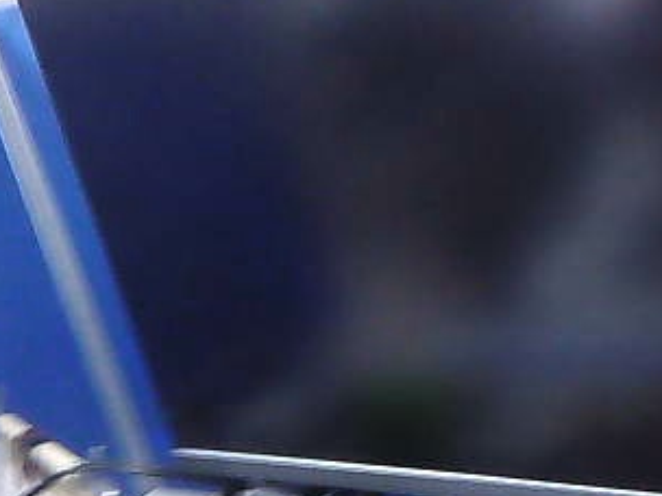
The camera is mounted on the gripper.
Tell me whether pixel column 308, row 103 is closer to the camera than the monitor near column 615, row 146.
no
Judging by depth only, is pixel column 591, row 77 nearer to the viewer than pixel column 181, row 62?
yes
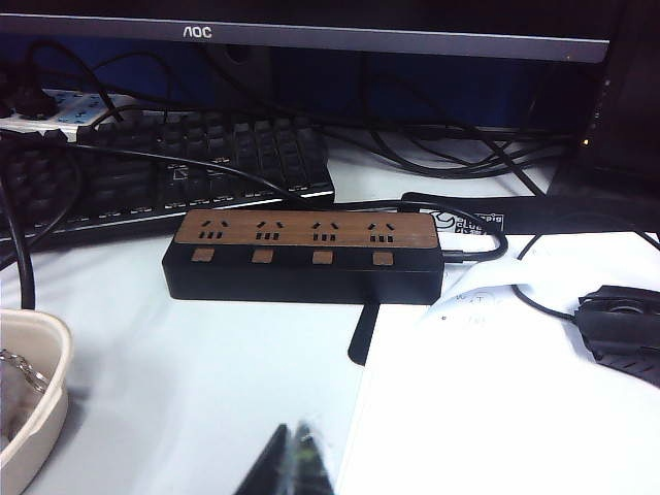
Tell me whether pixel column 111, row 419 is closer to the camera than the power strip near column 304, row 257.
yes
Judging by depth only, is pixel column 213, row 183 nearer to the viewer than pixel column 218, row 295?
no
